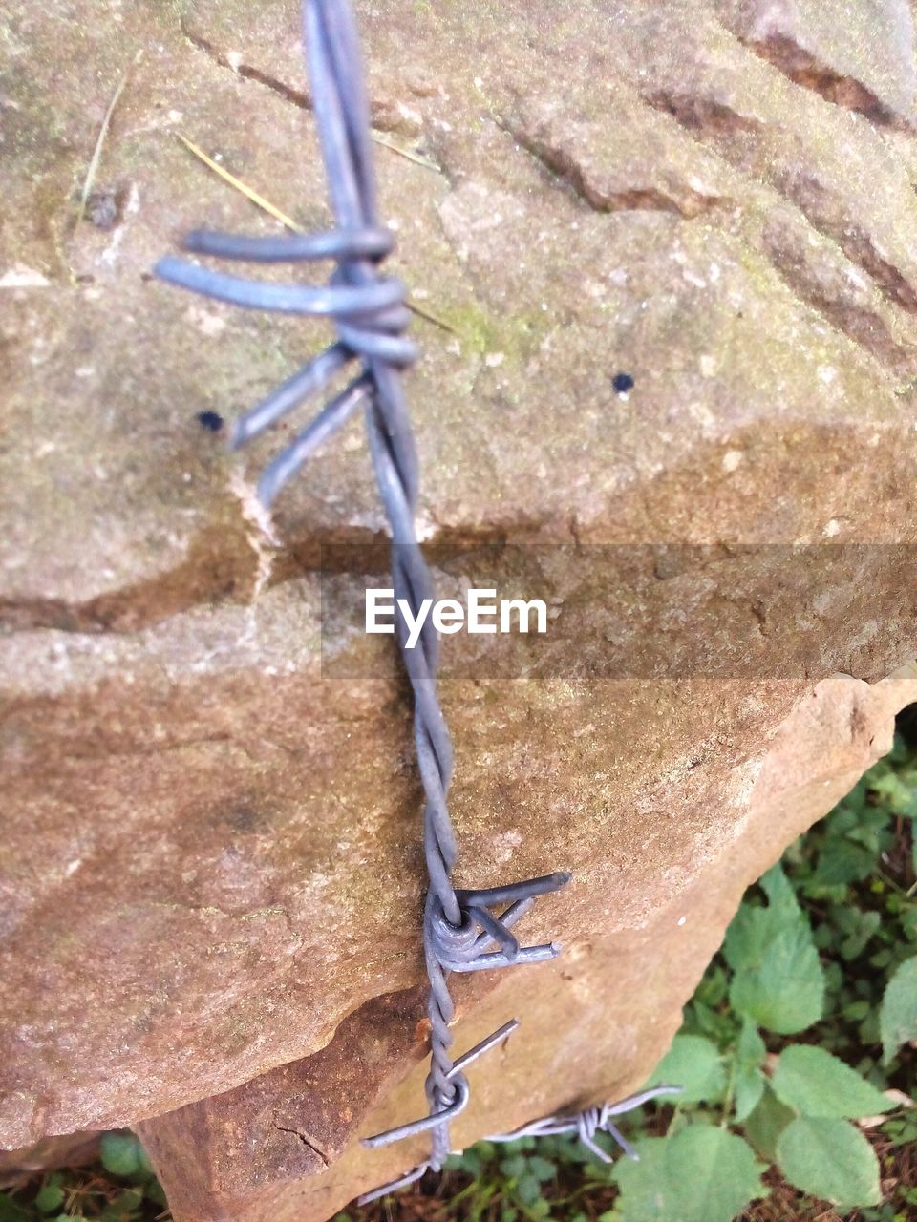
Operator: wondering how long the green leaf at (824, 1085) is
Round it.
Robot: 5 cm
